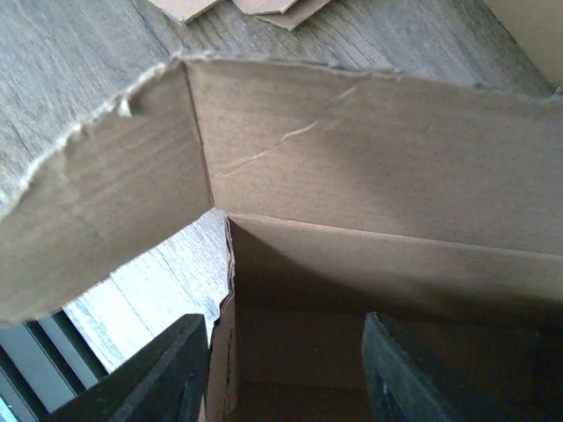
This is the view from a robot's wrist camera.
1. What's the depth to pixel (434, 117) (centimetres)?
I'd say 6.1 centimetres.
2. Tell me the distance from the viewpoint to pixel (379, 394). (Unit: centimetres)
That's 8.8 centimetres.
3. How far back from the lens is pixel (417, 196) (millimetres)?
87 millimetres, roughly.
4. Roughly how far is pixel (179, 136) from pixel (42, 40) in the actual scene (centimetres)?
Around 30.3 centimetres.
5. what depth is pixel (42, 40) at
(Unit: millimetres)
278 millimetres, roughly.
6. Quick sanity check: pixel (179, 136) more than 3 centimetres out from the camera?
yes
